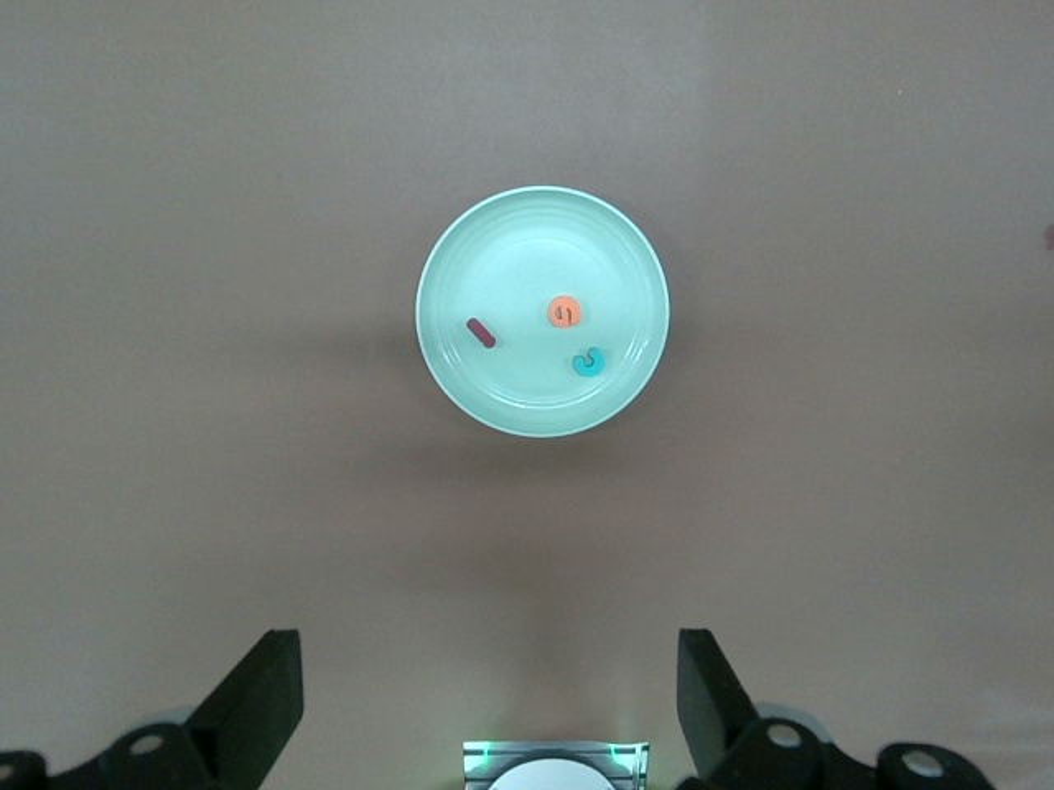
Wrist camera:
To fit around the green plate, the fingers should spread 7.7 inches.
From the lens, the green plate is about 20.3 inches away.
